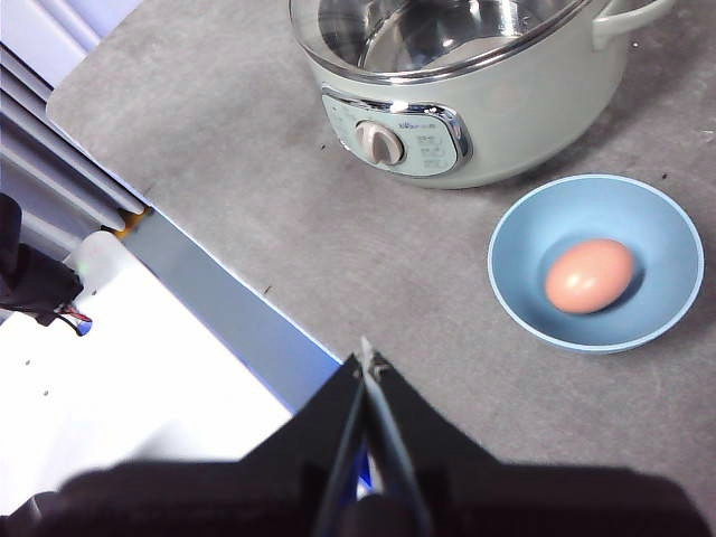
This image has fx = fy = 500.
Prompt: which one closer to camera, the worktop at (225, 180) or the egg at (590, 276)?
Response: The egg.

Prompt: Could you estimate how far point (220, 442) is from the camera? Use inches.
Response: 16.0 in.

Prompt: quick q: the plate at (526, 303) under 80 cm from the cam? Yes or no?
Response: Yes.

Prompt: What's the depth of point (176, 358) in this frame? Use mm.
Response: 455 mm.

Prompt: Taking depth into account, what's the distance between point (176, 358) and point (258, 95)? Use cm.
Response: 30.8 cm.

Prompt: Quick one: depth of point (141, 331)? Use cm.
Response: 48.2 cm.

